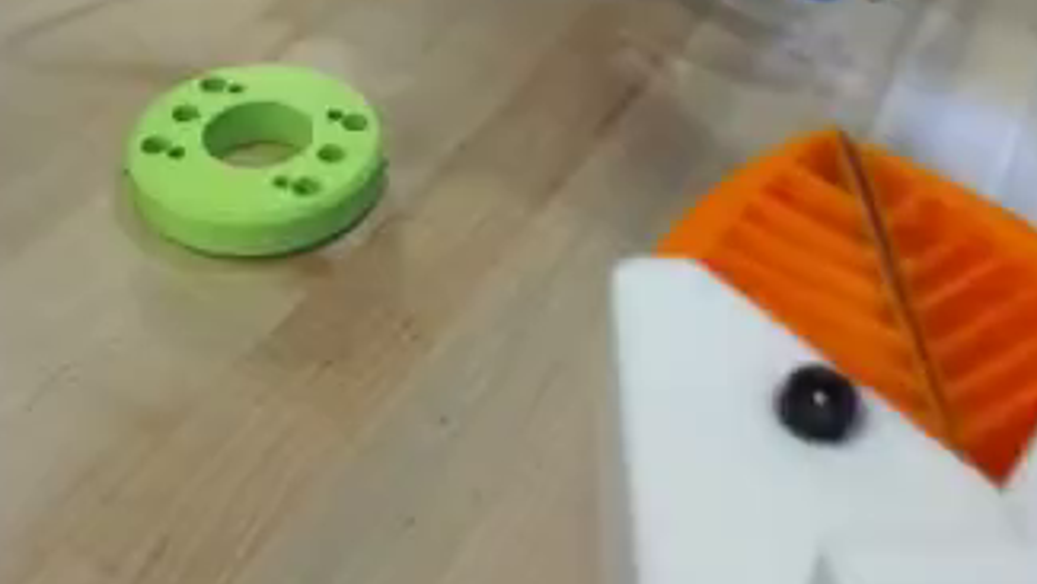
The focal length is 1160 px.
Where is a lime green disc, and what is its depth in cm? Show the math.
Pixel: (260, 138)
Edges: (126, 159), (381, 159)
Span in the image = 381 − 126 = 255 px
Real span ≈ 8.6 cm
Distance from the camera = focal length × real span / span in the image = 1160 × 8.6 / 255 = 39.1 cm
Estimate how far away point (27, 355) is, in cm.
35.1
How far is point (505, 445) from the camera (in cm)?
34.2
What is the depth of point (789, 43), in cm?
53.1
